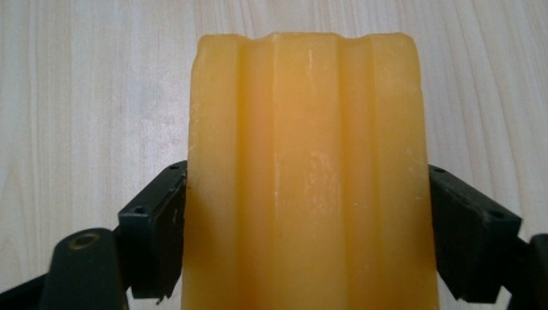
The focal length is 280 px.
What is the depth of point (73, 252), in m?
0.06
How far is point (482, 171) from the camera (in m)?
0.17
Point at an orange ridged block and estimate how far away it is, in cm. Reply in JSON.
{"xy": [309, 238], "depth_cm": 7.3}
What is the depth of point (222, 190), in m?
0.08
